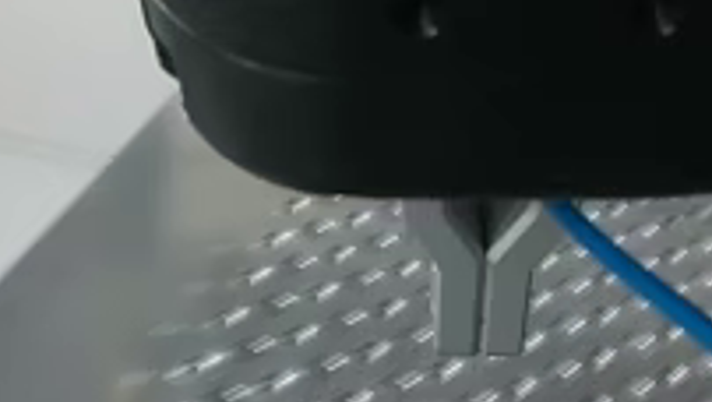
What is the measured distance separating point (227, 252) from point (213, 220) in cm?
1.6

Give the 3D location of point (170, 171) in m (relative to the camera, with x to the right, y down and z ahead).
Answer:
(-0.059, -0.009, 0.346)

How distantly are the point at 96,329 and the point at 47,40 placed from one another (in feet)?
4.300

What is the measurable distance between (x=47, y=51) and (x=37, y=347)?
132.3 centimetres

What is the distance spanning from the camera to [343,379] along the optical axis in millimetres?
270

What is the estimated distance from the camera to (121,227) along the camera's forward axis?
12.46 inches

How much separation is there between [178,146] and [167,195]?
3.1cm

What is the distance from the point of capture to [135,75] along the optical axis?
4.938 feet

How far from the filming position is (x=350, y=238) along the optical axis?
324 mm

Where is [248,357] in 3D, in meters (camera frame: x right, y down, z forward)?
(-0.028, 0.040, 0.273)

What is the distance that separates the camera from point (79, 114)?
5.133ft

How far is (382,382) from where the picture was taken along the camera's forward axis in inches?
10.64

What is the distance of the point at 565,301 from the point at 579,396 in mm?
41

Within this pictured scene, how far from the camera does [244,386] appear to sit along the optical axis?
0.264 metres

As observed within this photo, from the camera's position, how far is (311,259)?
0.313m

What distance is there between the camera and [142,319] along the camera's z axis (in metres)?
0.282

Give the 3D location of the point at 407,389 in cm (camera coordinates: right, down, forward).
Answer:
(1.3, 4.8, 26.9)

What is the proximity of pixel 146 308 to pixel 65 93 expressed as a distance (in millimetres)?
1326
